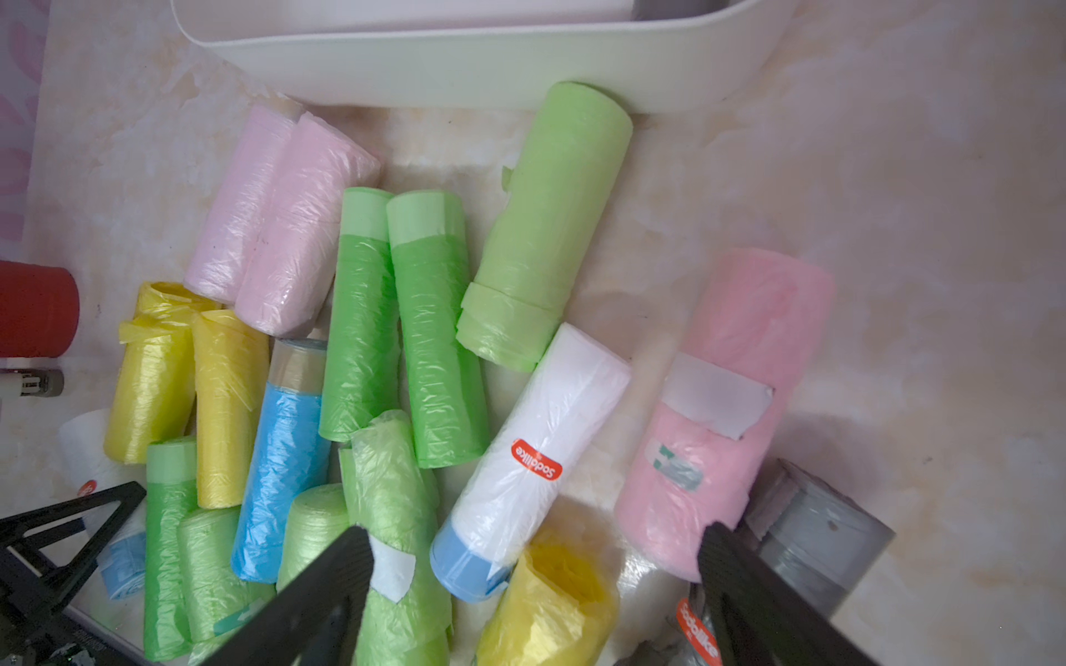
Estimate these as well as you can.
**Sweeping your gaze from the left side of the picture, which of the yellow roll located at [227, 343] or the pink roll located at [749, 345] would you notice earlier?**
the yellow roll

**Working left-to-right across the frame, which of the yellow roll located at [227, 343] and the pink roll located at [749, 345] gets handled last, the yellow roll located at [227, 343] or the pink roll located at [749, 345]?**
the pink roll

